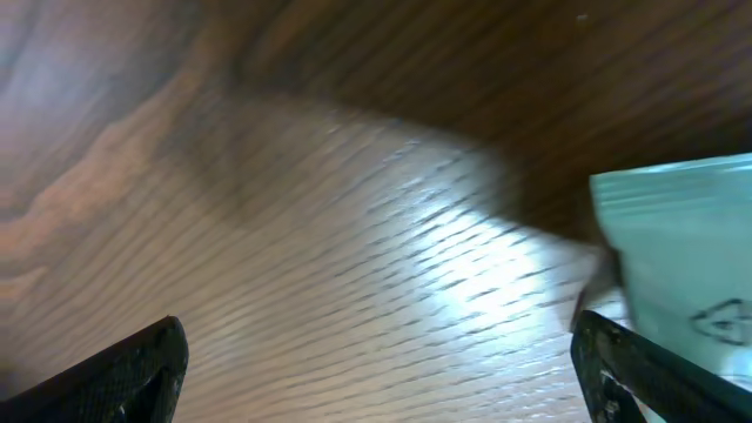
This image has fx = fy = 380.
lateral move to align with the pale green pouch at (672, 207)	6cm right
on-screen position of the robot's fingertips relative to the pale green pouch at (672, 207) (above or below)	below
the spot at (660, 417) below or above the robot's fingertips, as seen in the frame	below
